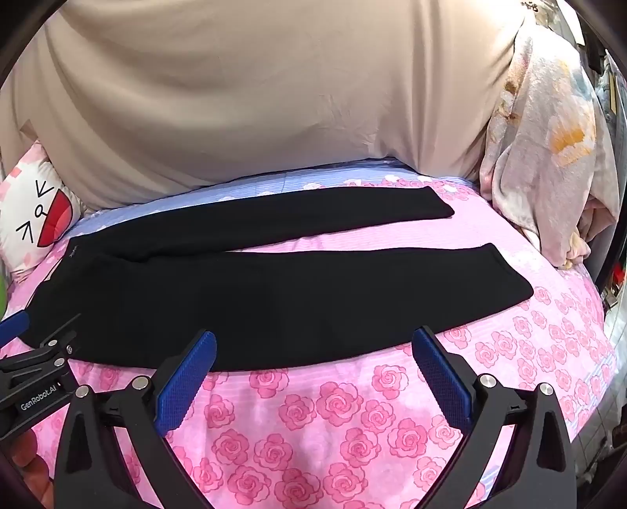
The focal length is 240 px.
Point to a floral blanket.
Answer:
(549, 148)

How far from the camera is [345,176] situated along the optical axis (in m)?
0.552

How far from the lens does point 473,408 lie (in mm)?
56

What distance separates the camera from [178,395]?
0.229 ft

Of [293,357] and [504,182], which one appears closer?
[293,357]

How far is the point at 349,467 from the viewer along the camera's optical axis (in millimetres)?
134

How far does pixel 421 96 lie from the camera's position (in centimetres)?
41.7

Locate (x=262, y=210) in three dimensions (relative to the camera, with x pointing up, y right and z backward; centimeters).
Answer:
(9.4, -9.5, -42.3)

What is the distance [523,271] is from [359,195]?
33.9 cm

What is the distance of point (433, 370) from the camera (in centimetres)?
8.7

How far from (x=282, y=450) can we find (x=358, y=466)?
60mm

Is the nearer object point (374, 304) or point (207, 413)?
point (207, 413)

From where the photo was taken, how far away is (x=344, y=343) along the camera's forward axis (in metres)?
0.223

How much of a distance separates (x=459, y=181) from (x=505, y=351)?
1.668ft

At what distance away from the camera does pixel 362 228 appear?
392 mm

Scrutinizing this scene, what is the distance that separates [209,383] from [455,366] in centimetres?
20.5

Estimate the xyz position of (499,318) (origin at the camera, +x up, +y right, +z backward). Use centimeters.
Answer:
(-6.9, 22.8, -23.2)

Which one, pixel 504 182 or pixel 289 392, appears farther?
pixel 504 182

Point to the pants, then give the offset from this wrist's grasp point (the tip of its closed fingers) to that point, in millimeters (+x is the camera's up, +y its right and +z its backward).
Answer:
(274, 301), offset (-6, -47, -136)
